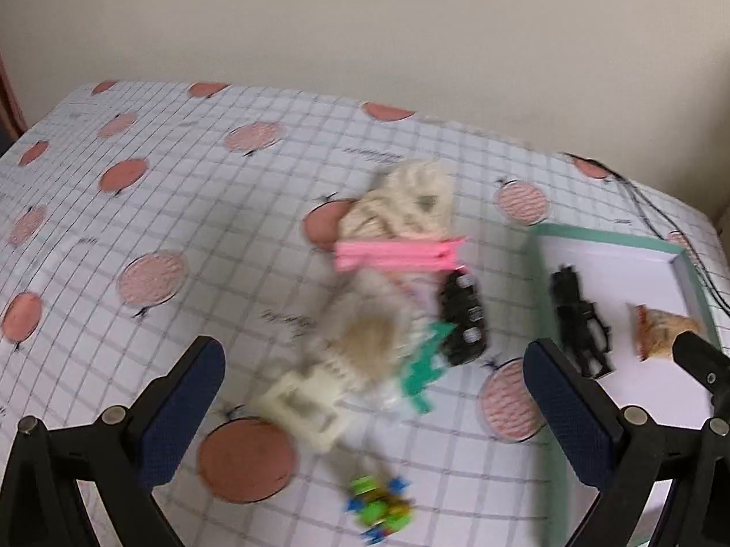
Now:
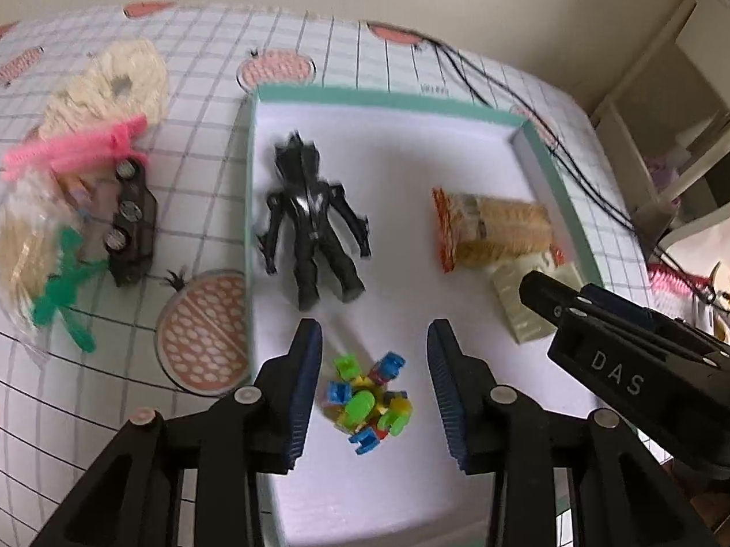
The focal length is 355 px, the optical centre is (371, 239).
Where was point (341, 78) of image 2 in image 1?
[565, 210]
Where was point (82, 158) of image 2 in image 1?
[418, 263]
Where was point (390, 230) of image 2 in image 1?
[613, 333]
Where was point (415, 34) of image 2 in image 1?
[603, 167]
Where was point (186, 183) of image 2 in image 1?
[487, 291]
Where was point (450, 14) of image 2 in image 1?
[622, 145]
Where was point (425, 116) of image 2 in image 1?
[626, 247]
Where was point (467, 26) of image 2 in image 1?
[633, 155]
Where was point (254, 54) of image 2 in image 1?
[502, 182]
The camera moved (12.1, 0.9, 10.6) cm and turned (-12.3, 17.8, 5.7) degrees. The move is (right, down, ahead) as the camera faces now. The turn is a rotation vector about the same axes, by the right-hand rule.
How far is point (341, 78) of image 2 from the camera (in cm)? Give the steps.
Same point in image 1: (565, 210)
Lens distortion: too large to triangulate
Estimated depth ≈ 28.1 cm
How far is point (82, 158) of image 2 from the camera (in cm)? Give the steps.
Same point in image 1: (418, 263)
Lens distortion: too large to triangulate
Estimated depth ≈ 15.2 cm
